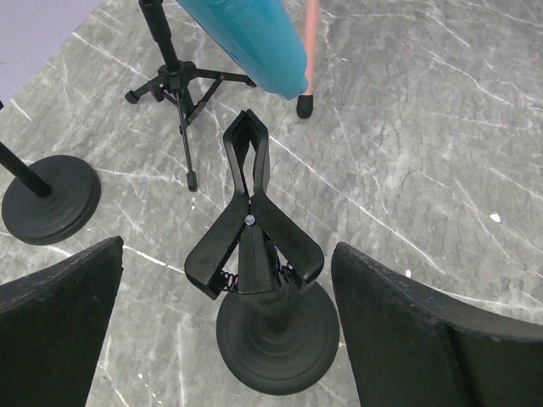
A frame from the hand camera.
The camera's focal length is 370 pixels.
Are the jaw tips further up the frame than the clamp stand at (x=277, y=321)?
Yes.
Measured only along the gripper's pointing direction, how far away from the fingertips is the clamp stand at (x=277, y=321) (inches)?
Approximately 1.5 inches.
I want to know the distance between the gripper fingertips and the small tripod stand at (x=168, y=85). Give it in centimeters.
My estimate: 29.3 centimeters.
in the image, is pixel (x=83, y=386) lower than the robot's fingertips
Yes.
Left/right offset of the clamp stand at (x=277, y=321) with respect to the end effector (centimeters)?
Best guess: 3.7 centimeters to the right.
